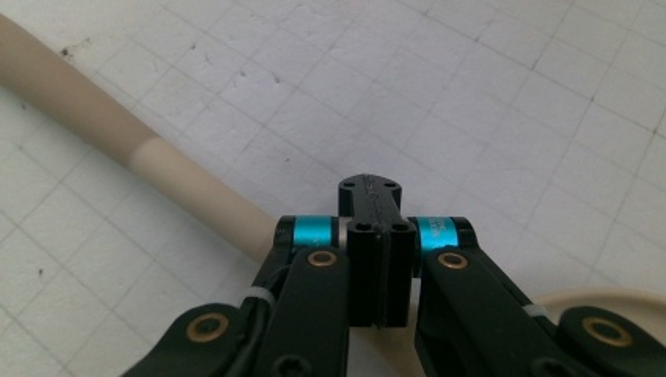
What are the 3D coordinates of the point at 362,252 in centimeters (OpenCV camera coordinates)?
(0.6, 1.4, 7.5)

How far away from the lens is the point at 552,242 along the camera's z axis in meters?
0.112

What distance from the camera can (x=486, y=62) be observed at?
133 millimetres

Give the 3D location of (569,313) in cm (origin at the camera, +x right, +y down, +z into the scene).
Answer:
(3.9, 2.0, 5.5)

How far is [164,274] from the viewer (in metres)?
0.111

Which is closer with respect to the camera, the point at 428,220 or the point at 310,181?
the point at 428,220

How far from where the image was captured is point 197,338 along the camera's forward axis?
2.08 inches

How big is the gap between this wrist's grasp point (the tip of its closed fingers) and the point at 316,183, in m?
0.019

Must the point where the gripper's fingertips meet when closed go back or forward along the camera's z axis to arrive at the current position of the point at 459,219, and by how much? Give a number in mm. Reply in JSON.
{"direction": "back", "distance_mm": 31}

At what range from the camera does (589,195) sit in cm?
11.6

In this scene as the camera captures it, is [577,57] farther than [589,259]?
Yes

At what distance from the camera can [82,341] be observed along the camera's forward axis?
10.5 centimetres

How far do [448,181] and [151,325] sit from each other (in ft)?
0.354

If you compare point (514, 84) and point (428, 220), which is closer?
point (428, 220)

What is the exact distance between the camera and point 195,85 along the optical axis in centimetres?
13.2

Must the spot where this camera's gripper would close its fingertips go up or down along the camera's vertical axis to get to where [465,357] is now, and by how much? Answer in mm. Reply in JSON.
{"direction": "down", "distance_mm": 19}

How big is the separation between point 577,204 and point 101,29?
7.74 inches

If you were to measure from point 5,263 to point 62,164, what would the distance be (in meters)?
0.037

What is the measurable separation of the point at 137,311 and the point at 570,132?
0.161 m

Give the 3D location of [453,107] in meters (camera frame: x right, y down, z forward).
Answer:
(0.045, -0.030, 0.127)

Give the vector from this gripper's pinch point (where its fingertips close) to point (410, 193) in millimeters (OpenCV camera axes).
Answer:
(17, -6, 4)

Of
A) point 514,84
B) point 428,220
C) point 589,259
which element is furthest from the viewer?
point 514,84

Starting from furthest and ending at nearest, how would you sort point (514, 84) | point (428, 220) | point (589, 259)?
point (514, 84) → point (589, 259) → point (428, 220)

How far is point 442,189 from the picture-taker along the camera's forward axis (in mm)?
118

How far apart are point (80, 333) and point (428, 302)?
0.107 m

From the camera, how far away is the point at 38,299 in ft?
0.358

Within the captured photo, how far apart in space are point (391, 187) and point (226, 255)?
5.9 centimetres
